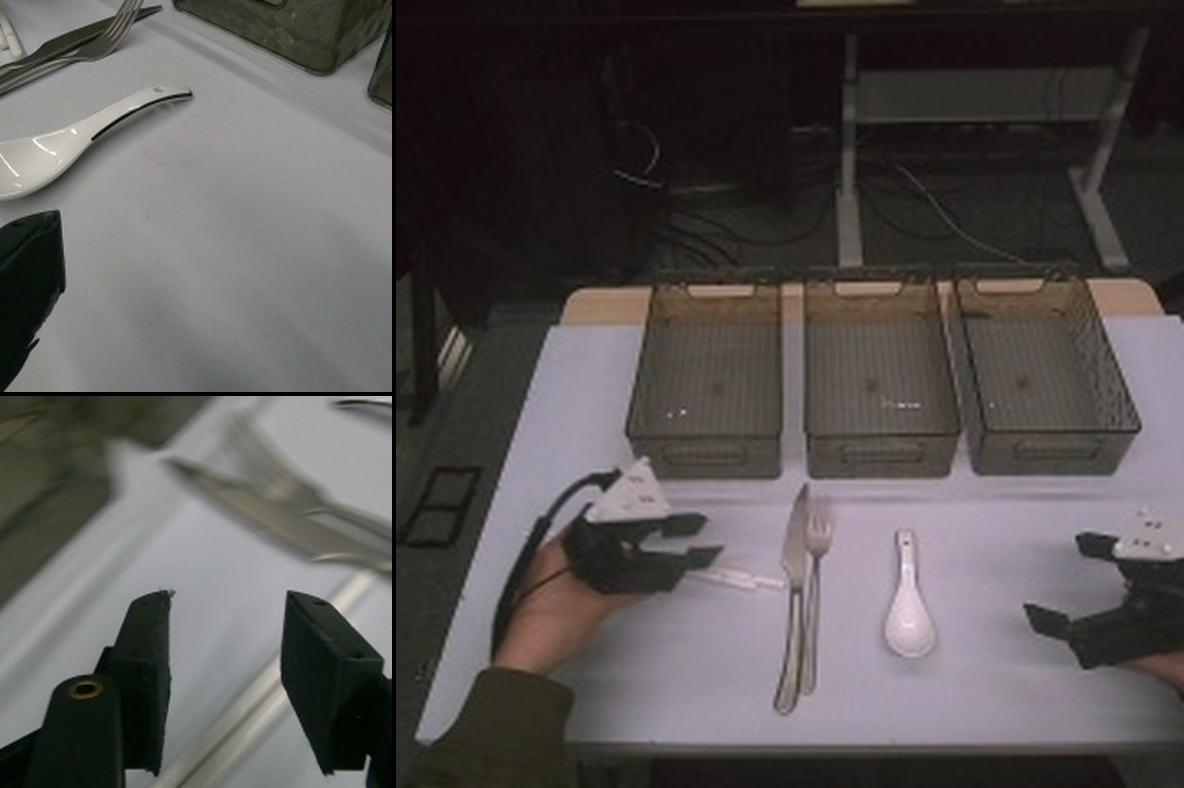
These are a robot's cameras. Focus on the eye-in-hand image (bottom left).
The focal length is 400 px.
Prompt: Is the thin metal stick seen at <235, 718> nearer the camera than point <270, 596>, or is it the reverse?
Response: thin metal stick seen at <235, 718>

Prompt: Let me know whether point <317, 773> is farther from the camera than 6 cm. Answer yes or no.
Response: yes

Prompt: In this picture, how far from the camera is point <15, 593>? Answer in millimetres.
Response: 170

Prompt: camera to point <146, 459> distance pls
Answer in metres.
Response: 0.217

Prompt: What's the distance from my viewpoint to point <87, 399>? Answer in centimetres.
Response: 15.8

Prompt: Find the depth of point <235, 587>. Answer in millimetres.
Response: 172

